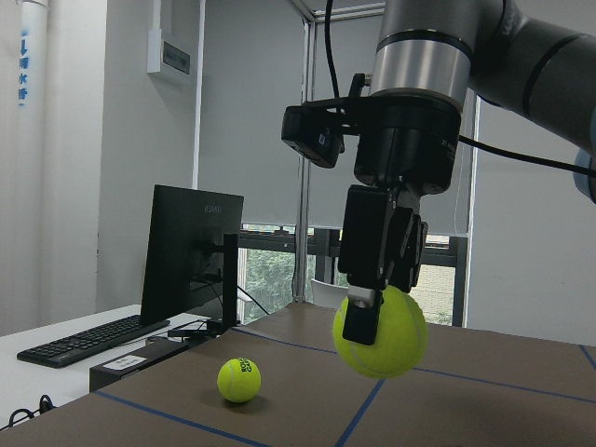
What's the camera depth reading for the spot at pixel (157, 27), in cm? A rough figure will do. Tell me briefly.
Depth: 247 centimetres.
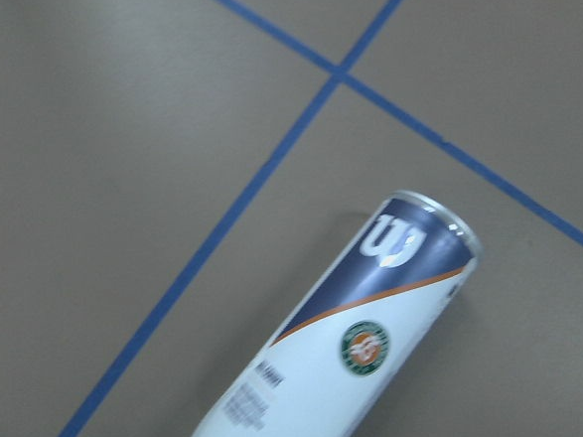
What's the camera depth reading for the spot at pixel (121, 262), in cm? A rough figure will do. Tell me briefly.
Depth: 34 centimetres.
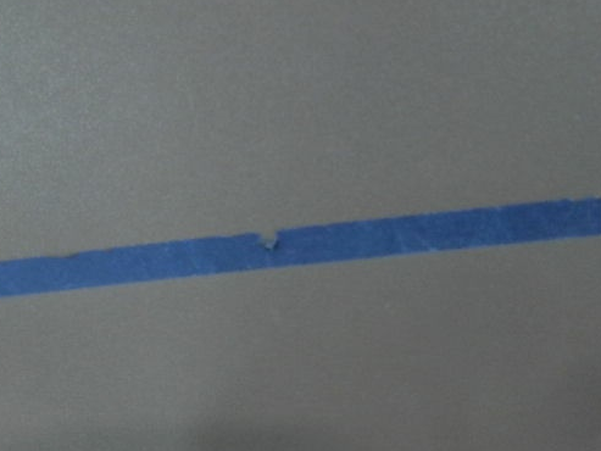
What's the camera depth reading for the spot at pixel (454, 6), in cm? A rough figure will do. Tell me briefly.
Depth: 15 centimetres.
